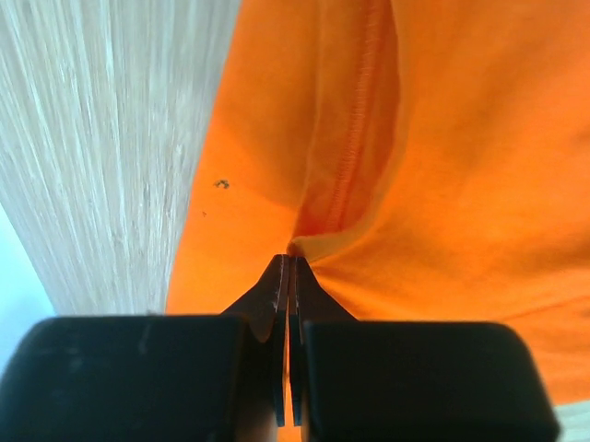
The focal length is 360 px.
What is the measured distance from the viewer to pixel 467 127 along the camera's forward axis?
11.1 cm

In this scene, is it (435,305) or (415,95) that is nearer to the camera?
(415,95)

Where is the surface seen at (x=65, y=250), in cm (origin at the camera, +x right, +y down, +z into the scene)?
(-24.7, 3.3, 38.3)

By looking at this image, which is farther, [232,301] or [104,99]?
[232,301]

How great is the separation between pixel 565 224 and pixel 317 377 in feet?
0.399

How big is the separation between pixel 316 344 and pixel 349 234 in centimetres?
12.5

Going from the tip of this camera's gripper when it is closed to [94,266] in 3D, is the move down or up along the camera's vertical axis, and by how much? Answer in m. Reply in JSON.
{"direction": "down", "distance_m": 0.030}

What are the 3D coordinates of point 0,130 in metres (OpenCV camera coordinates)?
(-0.226, -0.069, 0.273)

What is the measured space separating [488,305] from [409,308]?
0.034 metres

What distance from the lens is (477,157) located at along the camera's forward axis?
0.378 feet

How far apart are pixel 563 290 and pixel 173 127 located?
0.606ft

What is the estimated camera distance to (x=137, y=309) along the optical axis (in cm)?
40.2

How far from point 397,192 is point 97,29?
6.08 inches

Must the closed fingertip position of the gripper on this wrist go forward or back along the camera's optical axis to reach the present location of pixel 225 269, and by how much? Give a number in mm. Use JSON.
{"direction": "forward", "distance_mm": 82}

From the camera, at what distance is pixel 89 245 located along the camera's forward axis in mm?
342

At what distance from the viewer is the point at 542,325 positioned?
147mm

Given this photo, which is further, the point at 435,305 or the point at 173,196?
the point at 173,196

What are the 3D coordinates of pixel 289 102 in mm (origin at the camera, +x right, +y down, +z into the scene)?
(-2, -45, 136)

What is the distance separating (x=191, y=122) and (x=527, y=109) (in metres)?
0.140

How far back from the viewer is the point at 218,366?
3.3 centimetres

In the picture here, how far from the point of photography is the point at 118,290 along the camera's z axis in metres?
0.387

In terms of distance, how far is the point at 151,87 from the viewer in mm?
173

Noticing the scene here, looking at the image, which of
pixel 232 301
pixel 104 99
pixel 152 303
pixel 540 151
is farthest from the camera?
pixel 152 303

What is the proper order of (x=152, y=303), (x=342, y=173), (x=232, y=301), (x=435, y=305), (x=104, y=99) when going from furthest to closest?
(x=152, y=303) → (x=232, y=301) → (x=104, y=99) → (x=435, y=305) → (x=342, y=173)

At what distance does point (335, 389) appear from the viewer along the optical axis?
3.1 cm

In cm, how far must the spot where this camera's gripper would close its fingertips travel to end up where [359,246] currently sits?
3.3

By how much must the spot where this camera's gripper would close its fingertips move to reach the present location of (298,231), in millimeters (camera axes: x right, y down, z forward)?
(4, -13, 23)
